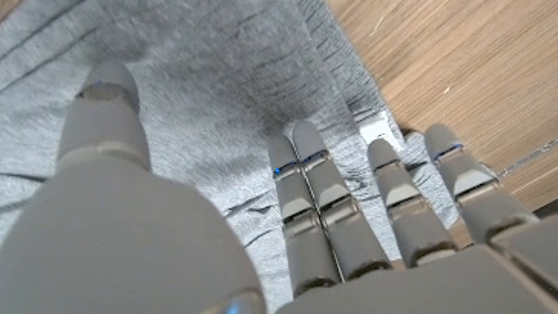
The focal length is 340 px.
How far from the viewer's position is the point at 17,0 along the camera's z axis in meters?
0.124

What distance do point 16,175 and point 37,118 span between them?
3.0 centimetres

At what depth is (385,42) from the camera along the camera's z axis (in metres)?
0.198

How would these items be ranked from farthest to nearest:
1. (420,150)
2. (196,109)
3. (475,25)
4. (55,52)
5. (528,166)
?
(528,166)
(420,150)
(475,25)
(196,109)
(55,52)

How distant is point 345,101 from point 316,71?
0.033 m

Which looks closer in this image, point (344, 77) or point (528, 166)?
point (344, 77)

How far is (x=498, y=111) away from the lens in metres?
0.294

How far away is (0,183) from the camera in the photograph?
0.520 feet

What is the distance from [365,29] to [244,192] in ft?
0.380

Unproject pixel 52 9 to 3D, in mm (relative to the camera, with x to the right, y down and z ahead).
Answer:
(-82, -49, 128)

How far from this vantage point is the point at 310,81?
17.7 cm

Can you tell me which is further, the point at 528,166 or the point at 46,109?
the point at 528,166

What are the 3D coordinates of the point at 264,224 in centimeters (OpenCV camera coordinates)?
(-1.2, 5.4, 28.7)

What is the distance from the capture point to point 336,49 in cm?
17.7

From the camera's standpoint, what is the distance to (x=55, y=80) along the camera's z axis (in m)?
0.144

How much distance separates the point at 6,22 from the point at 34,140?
0.176ft

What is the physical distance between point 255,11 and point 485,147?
0.962ft

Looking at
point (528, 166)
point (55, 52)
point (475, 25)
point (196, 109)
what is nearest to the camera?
point (55, 52)

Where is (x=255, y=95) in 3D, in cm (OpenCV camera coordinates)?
(-1.2, -2.7, 17.0)

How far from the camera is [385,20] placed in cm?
18.7

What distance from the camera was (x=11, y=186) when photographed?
161mm

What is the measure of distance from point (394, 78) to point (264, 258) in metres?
0.203
